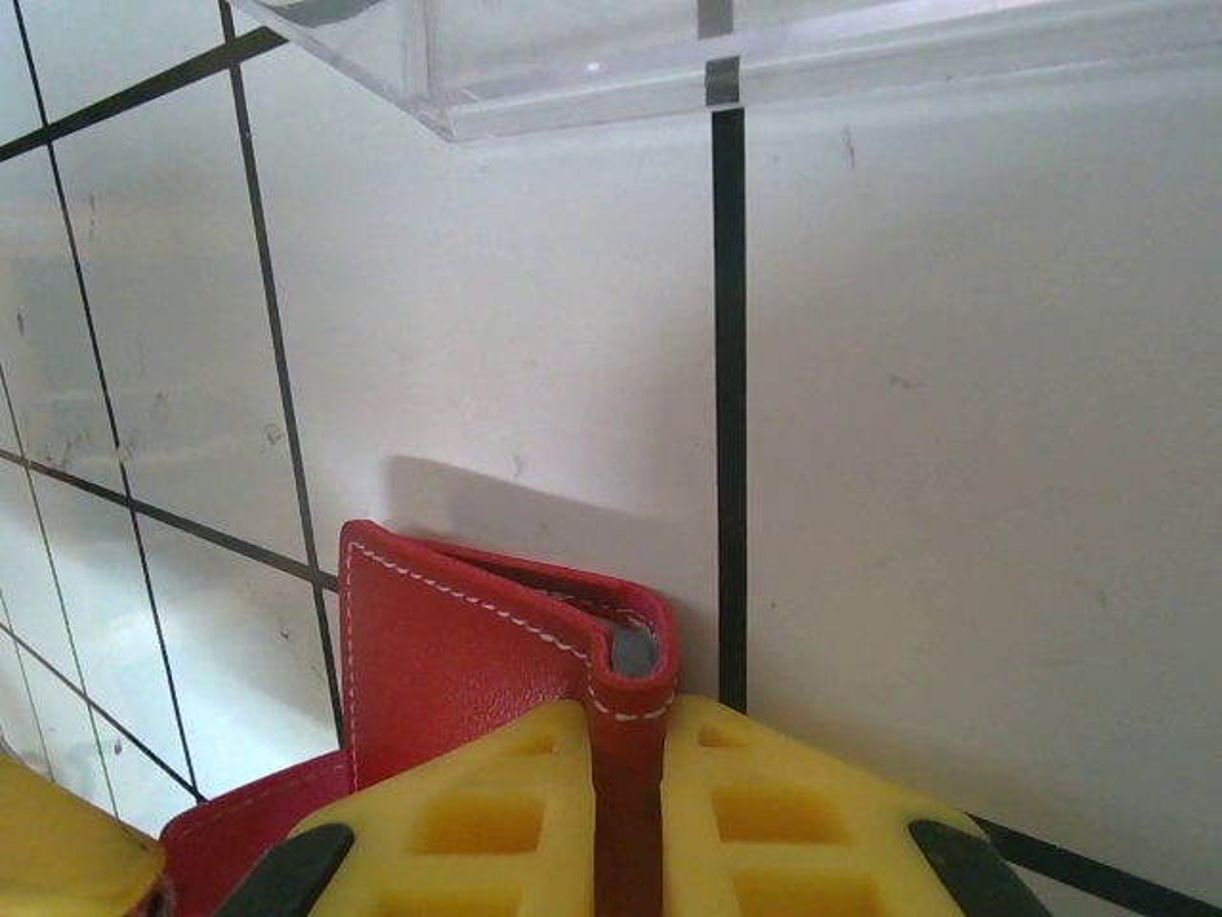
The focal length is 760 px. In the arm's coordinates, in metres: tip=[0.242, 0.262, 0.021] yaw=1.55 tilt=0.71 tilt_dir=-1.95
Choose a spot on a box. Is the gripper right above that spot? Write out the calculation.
Box: pixel (764, 48)
Spot straight below the gripper: (681, 703)
Gap right in the image ≈ 0.011 m
Gap up in the image ≈ 0.077 m
Image right, in the arm's axes = (cos(yaw), sin(yaw)) = (cos(1.55), sin(1.55)) = (0.021, 1.000)
Image up, in the arm's axes = (-sin(yaw), cos(yaw)) = (-1.000, 0.021)
Move = gap right × image right + gap up × image up = 0.011 × (0.021, 1.000) + 0.077 × (-1.000, 0.021) = (-0.077, 0.013) m
New position = tip + move = (0.242, 0.262) + (-0.077, 0.013) = (0.165, 0.275) m
Distance to move = √((-0.077)² + 0.013²) = 0.078 m
Lined up (within 0.02 m)? 0.078 ≥ 0.02, so no
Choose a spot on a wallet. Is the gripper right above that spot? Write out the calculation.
Wallet: pixel (459, 660)
Spot straight below the gripper: (681, 703)
Gap right in the image ≈ -0.029 m
Gap up in the image ≈ 0.003 m
Image right, in the arm's axes = (cos(yaw), sin(yaw)) = (cos(1.55), sin(1.55)) = (0.021, 1.000)
Image up, in the arm's axes = (-sin(yaw), cos(yaw)) = (-1.000, 0.021)
Move = gap right × image right + gap up × image up = -0.029 × (0.021, 1.000) + 0.003 × (-1.000, 0.021) = (-0.004, -0.029) m
New position = tip + move = (0.242, 0.262) + (-0.004, -0.029) = (0.238, 0.233) m
Distance to move = √((-0.004)² + (-0.029)²) = 0.029 m
Lined up (within 0.02 m)? 0.029 ≥ 0.02, so no
